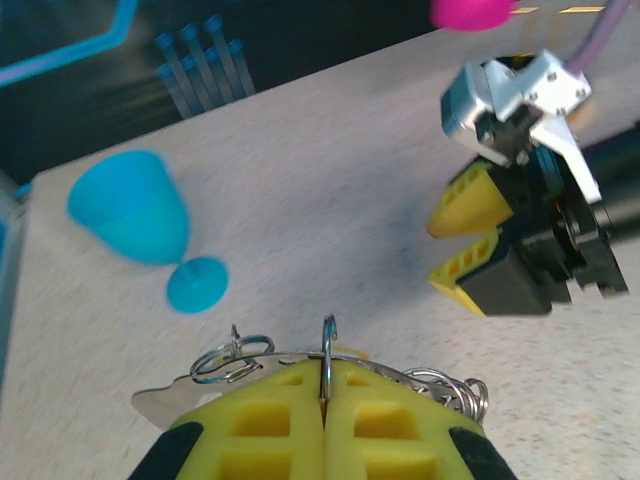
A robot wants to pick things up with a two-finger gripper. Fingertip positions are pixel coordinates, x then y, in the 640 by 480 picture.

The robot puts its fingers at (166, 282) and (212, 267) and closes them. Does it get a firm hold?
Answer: Yes

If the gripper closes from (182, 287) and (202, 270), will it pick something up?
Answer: Yes

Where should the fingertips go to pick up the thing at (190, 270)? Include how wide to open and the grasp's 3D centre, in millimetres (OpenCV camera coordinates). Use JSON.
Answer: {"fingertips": [[177, 286], [202, 265]], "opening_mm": 37, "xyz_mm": [-150, 42, 448]}

